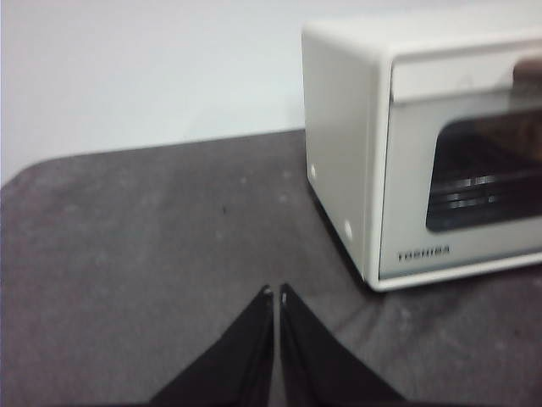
Can you see whether the surface at x=318, y=109 or the surface at x=431, y=342 is farther from the camera?
A: the surface at x=318, y=109
B: the surface at x=431, y=342
=> A: the surface at x=318, y=109
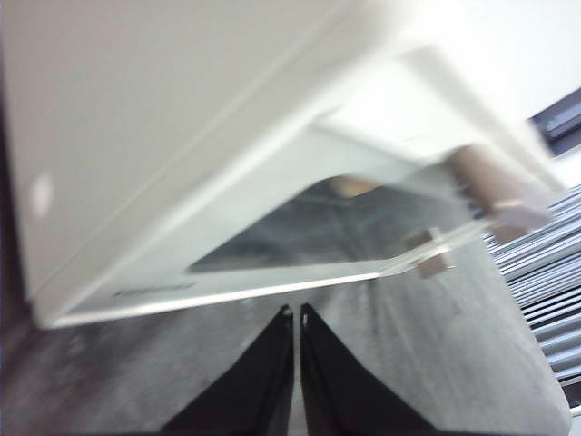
Can you see whether the surface at x=132, y=207 or the surface at x=336, y=249 is farther from the camera?
A: the surface at x=132, y=207
B: the surface at x=336, y=249
=> B: the surface at x=336, y=249
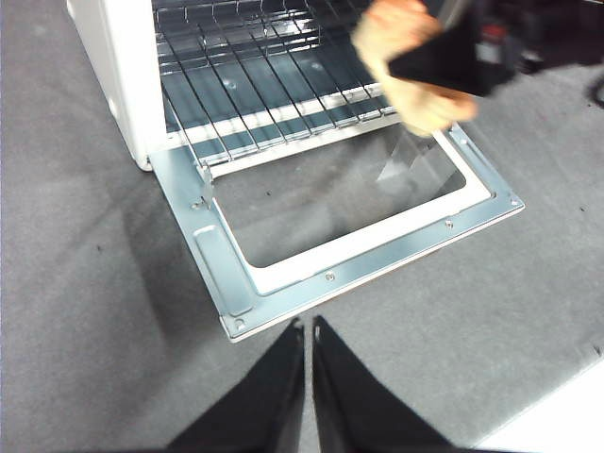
Can you see whether the surface at x=353, y=72 or the surface at x=458, y=30 is farther from the camera?
A: the surface at x=458, y=30
B: the surface at x=353, y=72
=> B: the surface at x=353, y=72
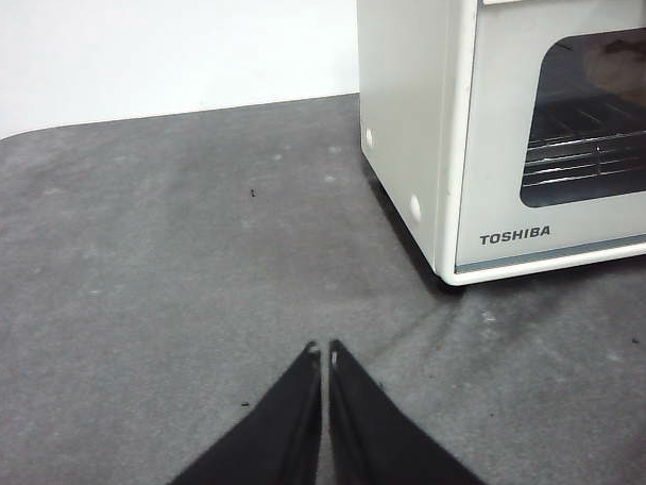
Can you see whether the surface at x=116, y=431 or the surface at x=273, y=3 is farther from the camera?
A: the surface at x=116, y=431
B: the surface at x=273, y=3
=> B: the surface at x=273, y=3
